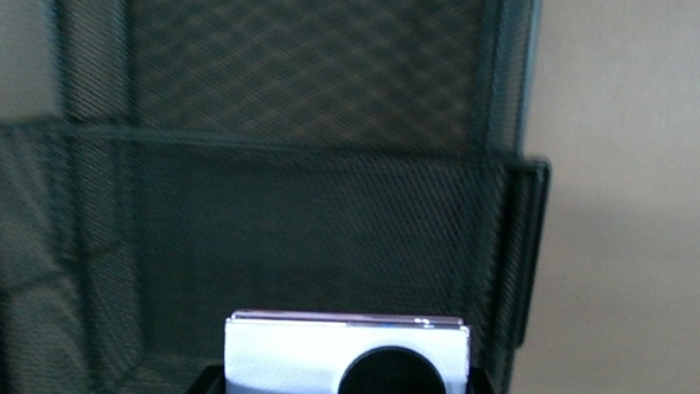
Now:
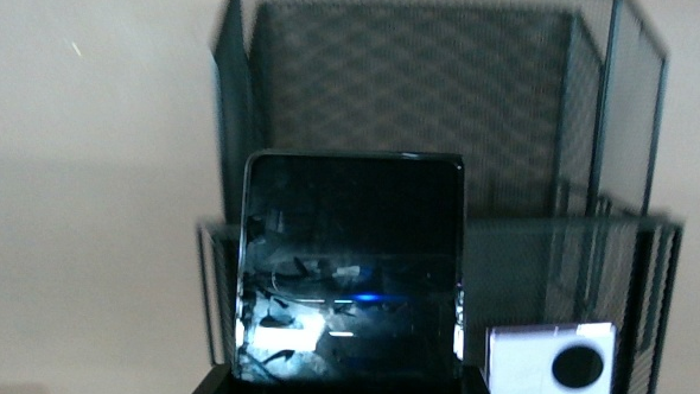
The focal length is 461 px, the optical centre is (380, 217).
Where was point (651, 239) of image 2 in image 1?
[519, 189]
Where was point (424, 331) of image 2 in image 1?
moved
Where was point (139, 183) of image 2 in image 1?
out of view
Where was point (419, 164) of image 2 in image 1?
moved
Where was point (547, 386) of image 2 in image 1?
hidden
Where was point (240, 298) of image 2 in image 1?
moved
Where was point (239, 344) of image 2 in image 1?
moved
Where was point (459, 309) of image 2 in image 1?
moved
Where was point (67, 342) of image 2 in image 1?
out of view
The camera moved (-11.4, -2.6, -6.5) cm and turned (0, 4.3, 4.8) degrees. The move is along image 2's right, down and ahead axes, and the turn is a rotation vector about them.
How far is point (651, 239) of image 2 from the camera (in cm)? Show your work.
In image 1: (519, 189)
Lens distortion: small
With the camera's turn undone = (519, 189) rotated by (0, -4.3, -4.8) degrees = (479, 180)
Disparity in x = 479 − 651 = -172 px
Pixels from centre = 479 − 380 = 99 px
Depth = (focal length × move right − pixels from centre × move ahead) / disparity = (461 × (-11.4) − 99 × (-6.5)) / (-172) = (-5255.4 − (-643.5)) / (-172) = -4611.9 / (-172) = 26.8 cm
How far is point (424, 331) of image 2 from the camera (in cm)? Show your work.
In image 1: it moved, so can't triangulate
Estimated depth ≈ 14.6 cm
